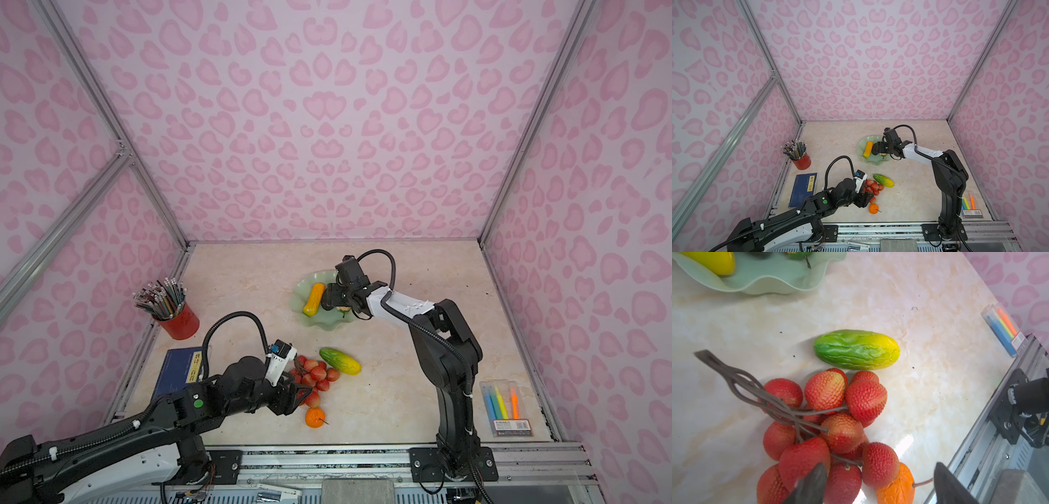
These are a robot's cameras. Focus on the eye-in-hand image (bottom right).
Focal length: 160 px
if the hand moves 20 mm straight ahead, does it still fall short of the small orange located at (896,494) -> yes
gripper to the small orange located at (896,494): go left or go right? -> right
